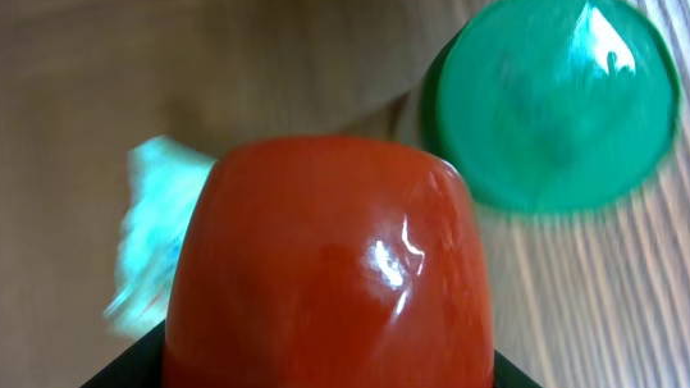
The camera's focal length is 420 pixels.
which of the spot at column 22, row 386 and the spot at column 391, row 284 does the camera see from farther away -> the spot at column 22, row 386
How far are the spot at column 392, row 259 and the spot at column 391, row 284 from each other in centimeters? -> 0.4 centimeters
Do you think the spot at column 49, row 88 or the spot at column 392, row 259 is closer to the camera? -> the spot at column 392, row 259
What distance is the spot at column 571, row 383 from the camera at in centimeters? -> 19.9 centimeters
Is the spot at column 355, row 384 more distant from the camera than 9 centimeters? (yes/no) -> no
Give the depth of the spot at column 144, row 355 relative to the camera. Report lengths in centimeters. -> 7.0 centimeters
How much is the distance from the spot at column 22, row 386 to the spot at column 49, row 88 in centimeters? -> 14.7 centimeters
